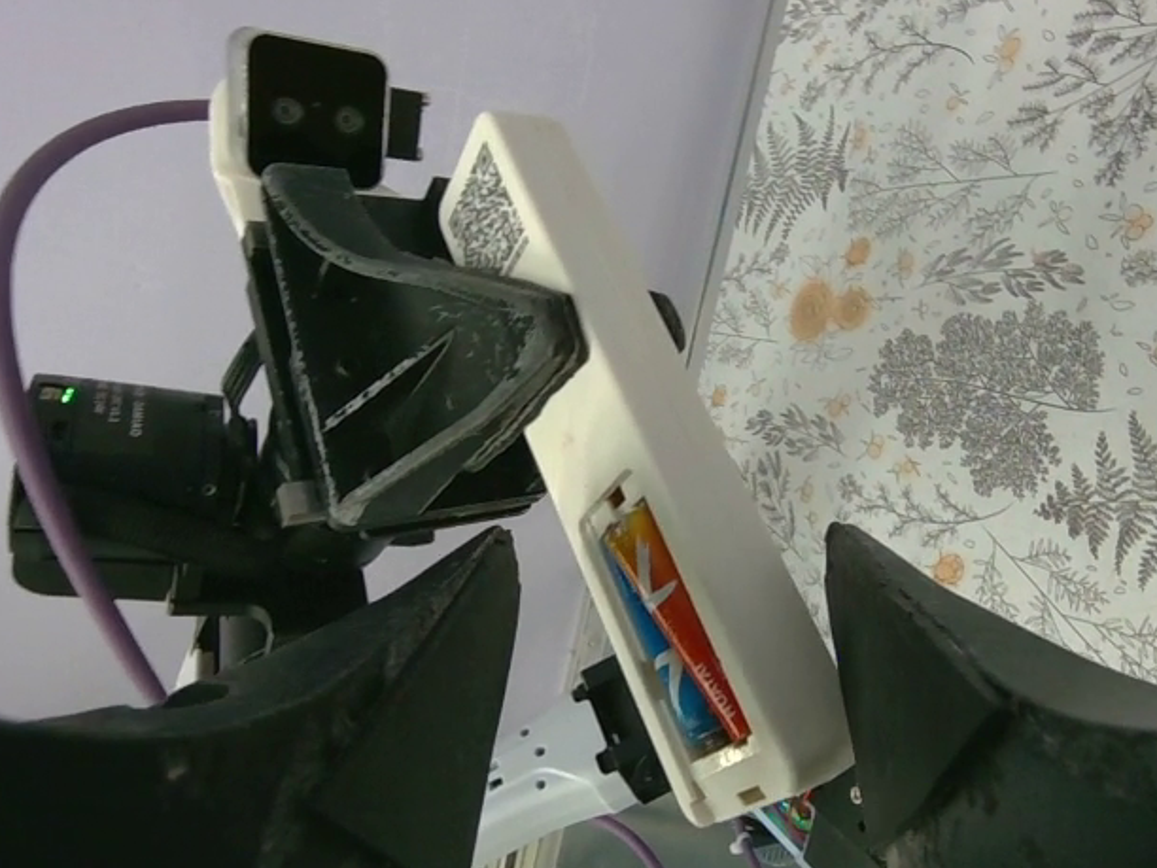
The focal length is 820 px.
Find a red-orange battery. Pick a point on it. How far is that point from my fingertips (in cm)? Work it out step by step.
Where the fingertips would meet: pixel (670, 545), depth ≈ 14.9 cm
Red-orange battery: pixel (636, 543), depth ≈ 15.0 cm
Forward = object depth - fingertip depth = 15.0 - 14.9 = 0.1 cm
Right of the fingertips ≈ -0.6 cm
Down from the fingertips ≈ 0.0 cm
Distance = √(forward² + right² + down²) = √(0.1² + (-0.6)² + 0.0²) = 0.6 cm
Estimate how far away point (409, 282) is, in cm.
18.1
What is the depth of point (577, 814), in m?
0.470
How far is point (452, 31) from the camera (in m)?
0.622
